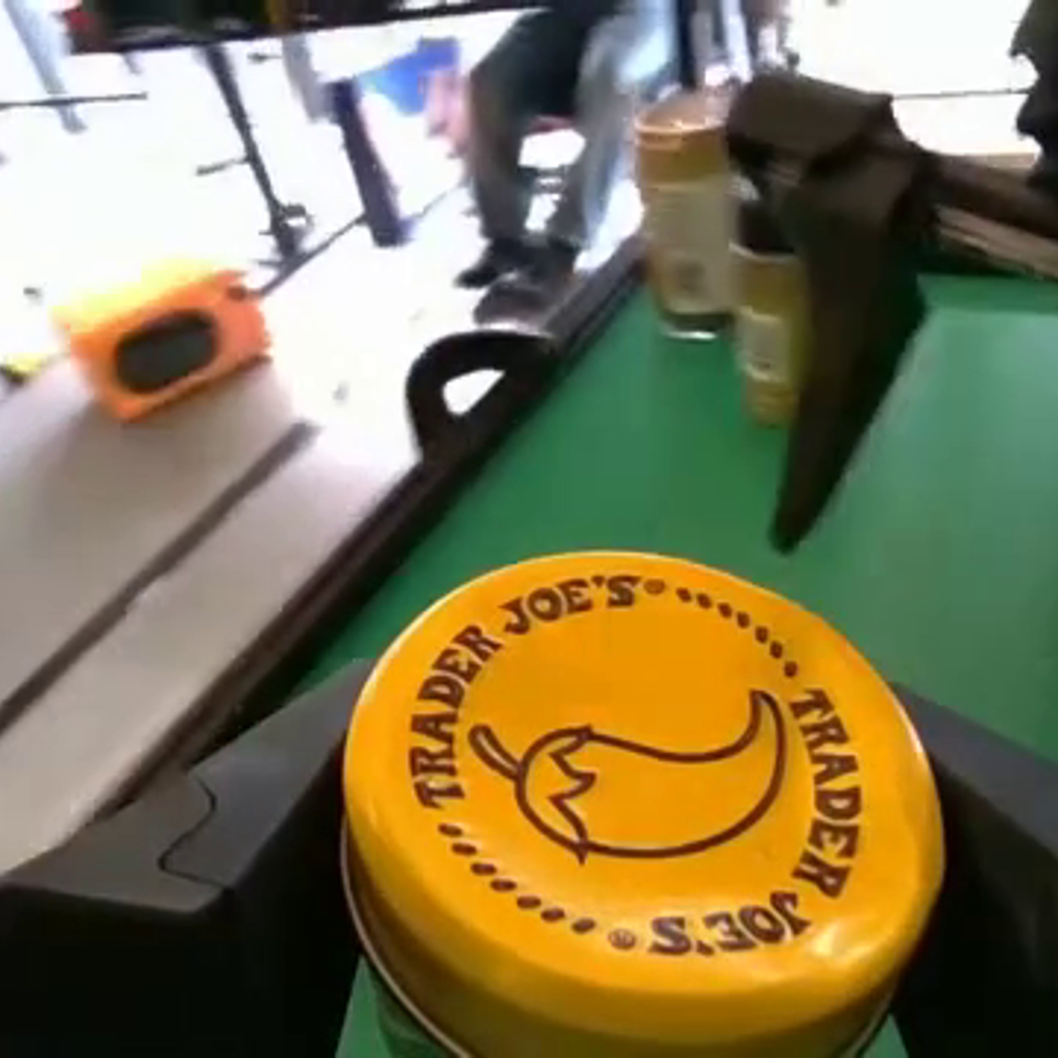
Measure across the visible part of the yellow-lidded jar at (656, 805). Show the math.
Actual size ≈ 4.6 cm
Endpoints: (345, 805), (938, 805)
Size in pixels = 938 - 345 = 593 px
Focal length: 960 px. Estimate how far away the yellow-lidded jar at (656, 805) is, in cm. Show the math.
Distance from the camera = focal length * actual size / size in pixels = 960 * 4.6 / 593 = 7.4 cm
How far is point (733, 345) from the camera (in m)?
0.493
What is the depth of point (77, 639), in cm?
171.0
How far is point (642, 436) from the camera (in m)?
0.450
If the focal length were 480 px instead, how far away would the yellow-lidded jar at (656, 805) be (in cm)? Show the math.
Distance from the camera = focal length * actual size / size in pixels = 480 * 4.6 / 593 = 3.7 cm
